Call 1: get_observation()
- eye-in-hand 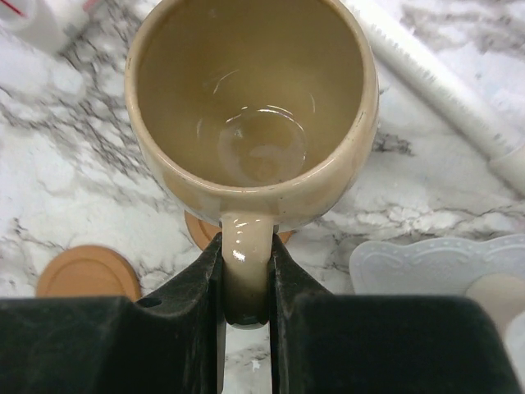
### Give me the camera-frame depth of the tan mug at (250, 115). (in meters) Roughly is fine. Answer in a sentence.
Its depth is about 0.18 metres.

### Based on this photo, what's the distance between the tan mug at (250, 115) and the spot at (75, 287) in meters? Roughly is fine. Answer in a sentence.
It comes to 0.21 metres.

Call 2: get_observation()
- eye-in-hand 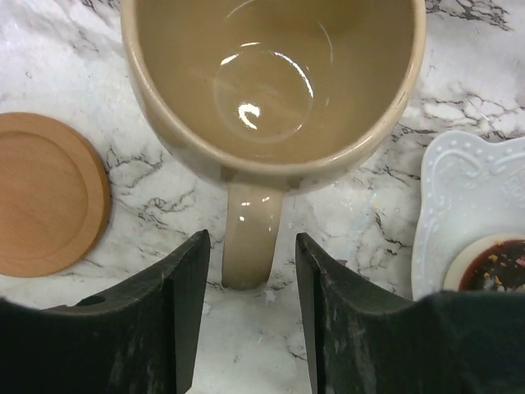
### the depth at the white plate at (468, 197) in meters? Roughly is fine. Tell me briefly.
Depth: 0.18 metres.

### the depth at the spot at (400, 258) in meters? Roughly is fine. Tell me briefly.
About 0.19 metres from the camera.

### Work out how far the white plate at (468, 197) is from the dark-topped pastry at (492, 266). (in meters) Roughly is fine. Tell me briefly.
Somewhere around 0.04 metres.

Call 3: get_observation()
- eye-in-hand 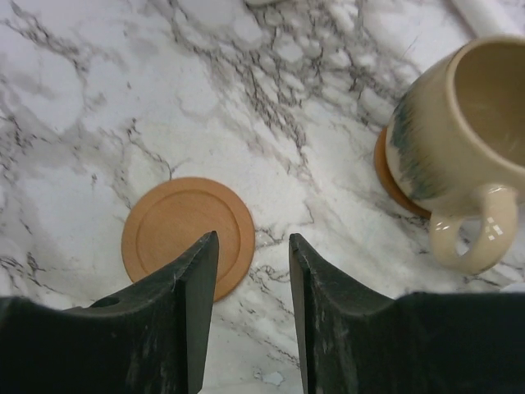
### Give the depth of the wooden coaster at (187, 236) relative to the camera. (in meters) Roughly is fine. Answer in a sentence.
I'd say 0.22 metres.

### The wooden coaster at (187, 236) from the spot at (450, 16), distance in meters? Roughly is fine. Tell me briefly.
About 0.32 metres, straight-line.

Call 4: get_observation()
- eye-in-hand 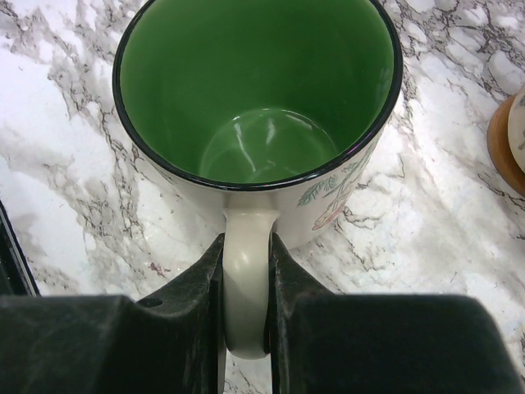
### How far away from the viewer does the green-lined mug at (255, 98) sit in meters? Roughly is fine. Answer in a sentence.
It's roughly 0.20 metres from the lens.

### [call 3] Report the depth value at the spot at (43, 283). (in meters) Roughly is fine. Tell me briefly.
Estimated at 0.21 metres.

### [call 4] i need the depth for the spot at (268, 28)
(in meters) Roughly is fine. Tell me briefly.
Roughly 0.15 metres from the viewpoint.

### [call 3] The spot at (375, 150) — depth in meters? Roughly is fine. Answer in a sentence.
I'd say 0.25 metres.

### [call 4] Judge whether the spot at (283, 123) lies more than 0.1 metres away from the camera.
yes

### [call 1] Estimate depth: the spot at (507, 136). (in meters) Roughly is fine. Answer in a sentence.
The camera is 0.22 metres from the spot at (507, 136).

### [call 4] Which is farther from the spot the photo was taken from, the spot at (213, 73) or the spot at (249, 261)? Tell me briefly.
Probably the spot at (213, 73).

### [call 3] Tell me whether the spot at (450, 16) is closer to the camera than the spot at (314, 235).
no

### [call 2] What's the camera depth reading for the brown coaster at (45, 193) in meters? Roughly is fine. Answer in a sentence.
I'd say 0.17 metres.

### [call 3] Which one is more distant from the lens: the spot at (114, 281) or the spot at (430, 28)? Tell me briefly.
The spot at (430, 28), I'd say.

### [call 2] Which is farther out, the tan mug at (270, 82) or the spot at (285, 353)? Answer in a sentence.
The spot at (285, 353) lies farther out.

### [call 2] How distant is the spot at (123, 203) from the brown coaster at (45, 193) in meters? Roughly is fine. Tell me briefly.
Estimated: 0.04 metres.

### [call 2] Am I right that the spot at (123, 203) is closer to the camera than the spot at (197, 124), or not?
no

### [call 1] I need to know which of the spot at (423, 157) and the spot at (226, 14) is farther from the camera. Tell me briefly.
The spot at (423, 157), by depth.

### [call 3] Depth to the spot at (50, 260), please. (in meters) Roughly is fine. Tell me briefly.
Estimated at 0.21 metres.

